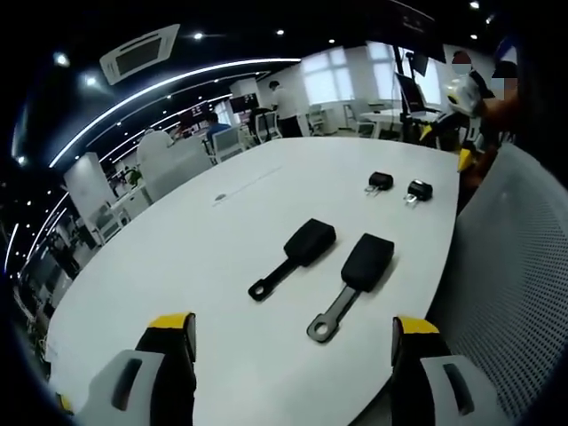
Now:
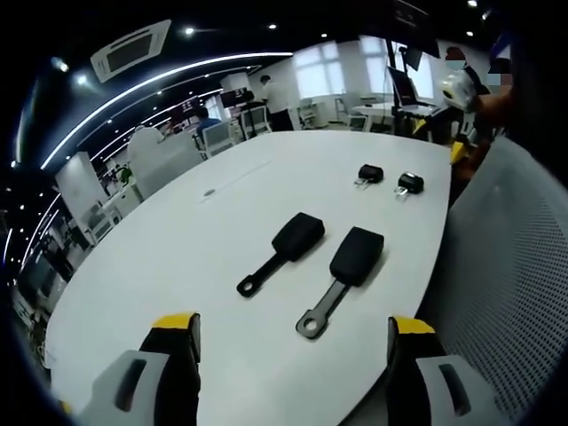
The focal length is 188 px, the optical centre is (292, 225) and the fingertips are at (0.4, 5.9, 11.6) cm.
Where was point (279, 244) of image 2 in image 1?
[290, 250]
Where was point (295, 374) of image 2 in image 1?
[304, 378]
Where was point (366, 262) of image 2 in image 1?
[376, 268]
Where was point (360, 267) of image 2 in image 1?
[371, 273]
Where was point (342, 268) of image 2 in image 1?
[353, 273]
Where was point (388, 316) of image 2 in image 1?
[393, 316]
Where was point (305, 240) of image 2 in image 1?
[317, 245]
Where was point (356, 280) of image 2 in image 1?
[366, 285]
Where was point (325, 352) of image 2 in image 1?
[335, 356]
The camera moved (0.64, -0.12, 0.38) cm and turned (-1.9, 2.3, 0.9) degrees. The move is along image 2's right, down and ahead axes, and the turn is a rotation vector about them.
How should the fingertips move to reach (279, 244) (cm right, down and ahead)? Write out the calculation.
Same point in image 1: (290, 250)
Lens distortion: small
Corrected for the turn = (290, 250) rotated by (1.9, -2.3, -0.9) degrees = (283, 244)
Disparity in x = 283 − 279 = 4 px, too small to triangulate
Depth ≈ 27.2 cm
Right of the camera = (x − centre x) × depth / focal length = (279 − 292) × 27.2 / 188 = -1.9 cm
Down from the camera = (y − centre y) × depth / focal length = (244 − 225) × 27.2 / 188 = 2.7 cm
Offset = (right, down, depth) − fingertips = (-1.9, 2.7, 27.2) − (0.4, 5.9, 11.6) = (-2.3, -3.2, 15.6) cm
Between the fingers? no
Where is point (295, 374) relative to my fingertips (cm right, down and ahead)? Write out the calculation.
Same point in image 1: (304, 378)
Lens distortion: too large to triangulate
Depth ≈ 15.0 cm
Right of the camera ≈ 0.2 cm
Down from the camera ≈ 15.4 cm
Offset = (right, down, depth) − fingertips = (0.2, 15.4, 15.0) − (0.4, 5.9, 11.6) = (-0.2, 9.5, 3.4) cm
Between the fingers? no
